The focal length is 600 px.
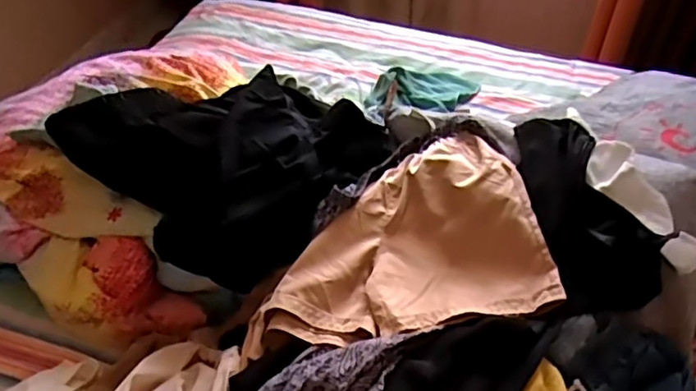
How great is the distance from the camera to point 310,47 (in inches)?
63.48

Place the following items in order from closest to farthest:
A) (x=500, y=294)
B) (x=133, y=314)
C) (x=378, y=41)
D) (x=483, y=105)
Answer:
(x=500, y=294), (x=133, y=314), (x=483, y=105), (x=378, y=41)

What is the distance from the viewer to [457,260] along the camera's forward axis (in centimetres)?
81.1

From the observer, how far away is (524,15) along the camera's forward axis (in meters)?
2.210

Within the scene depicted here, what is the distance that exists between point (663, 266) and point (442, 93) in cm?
74.4

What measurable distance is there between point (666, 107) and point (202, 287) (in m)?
0.881

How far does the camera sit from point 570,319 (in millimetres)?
739

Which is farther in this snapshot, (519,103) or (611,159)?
(519,103)

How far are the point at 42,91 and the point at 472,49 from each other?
1027 millimetres

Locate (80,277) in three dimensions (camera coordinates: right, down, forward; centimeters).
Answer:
(-40.9, 12.5, 91.4)

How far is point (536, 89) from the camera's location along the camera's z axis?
1.445 meters

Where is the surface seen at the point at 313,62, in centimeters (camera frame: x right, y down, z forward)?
(-9.0, -34.3, 155.2)

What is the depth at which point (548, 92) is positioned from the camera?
4.714ft

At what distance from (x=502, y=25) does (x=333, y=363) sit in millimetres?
1864

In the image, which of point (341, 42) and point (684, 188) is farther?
point (341, 42)

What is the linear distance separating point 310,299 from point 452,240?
21.1cm

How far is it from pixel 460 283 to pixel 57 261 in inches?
24.43

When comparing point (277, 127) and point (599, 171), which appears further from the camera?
point (277, 127)

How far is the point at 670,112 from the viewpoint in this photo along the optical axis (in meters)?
1.090

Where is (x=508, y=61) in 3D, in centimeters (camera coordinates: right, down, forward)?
(41.5, -34.7, 154.9)

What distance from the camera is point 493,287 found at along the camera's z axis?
0.776m

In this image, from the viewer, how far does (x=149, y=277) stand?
2.947ft

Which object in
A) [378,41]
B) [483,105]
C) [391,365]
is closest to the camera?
[391,365]
